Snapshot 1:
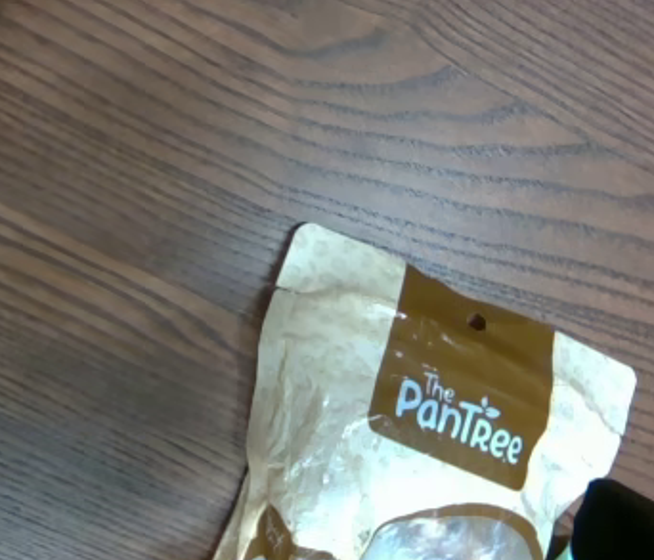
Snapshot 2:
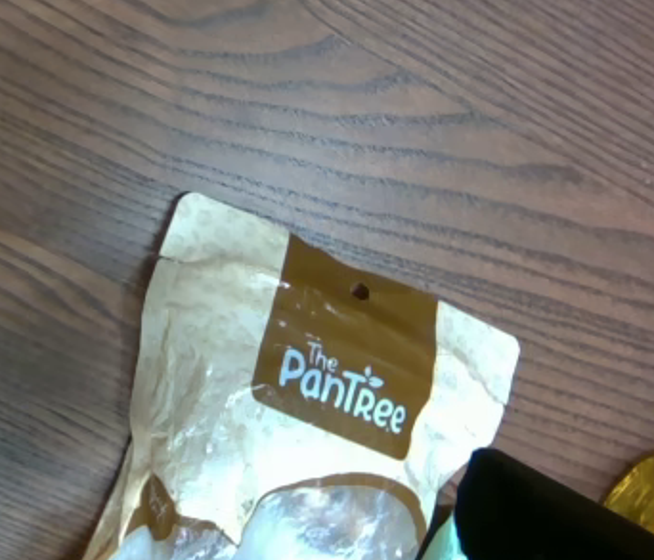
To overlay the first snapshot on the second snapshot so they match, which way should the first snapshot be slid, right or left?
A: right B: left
B
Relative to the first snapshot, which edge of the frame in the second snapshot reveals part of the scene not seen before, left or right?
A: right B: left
A
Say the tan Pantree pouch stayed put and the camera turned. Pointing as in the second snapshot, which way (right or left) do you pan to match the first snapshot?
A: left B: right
A
